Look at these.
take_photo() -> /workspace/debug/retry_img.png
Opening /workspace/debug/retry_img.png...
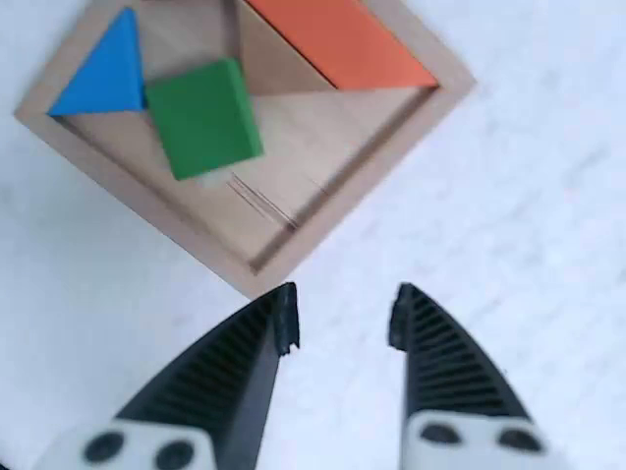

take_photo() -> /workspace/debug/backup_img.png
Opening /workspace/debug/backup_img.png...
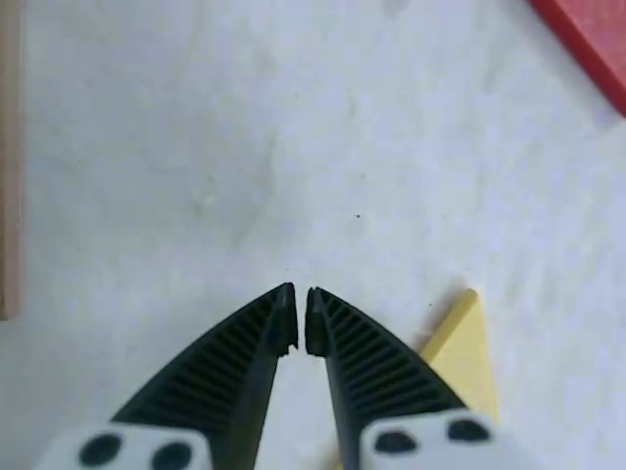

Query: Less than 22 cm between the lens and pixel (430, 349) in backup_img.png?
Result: Yes
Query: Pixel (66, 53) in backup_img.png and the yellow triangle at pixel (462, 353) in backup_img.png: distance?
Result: ~16.7 cm
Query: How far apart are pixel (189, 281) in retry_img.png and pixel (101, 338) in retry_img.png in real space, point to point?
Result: ~5.0 cm
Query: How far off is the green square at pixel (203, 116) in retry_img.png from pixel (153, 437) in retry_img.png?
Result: ~12.7 cm
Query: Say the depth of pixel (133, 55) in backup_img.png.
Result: ~14.3 cm
